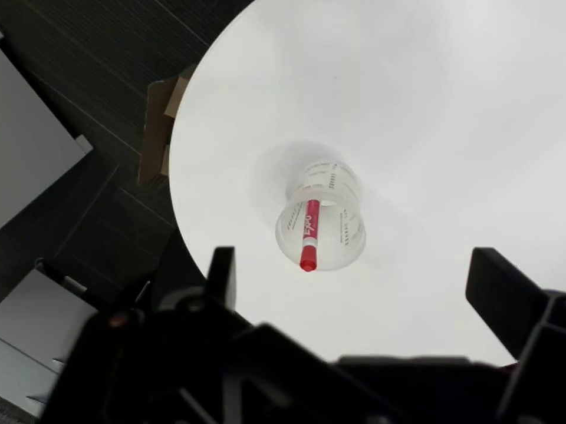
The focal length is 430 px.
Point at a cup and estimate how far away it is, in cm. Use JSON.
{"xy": [345, 230], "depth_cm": 45.3}
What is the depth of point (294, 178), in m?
0.534
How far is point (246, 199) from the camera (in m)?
0.564
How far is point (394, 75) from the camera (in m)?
0.446
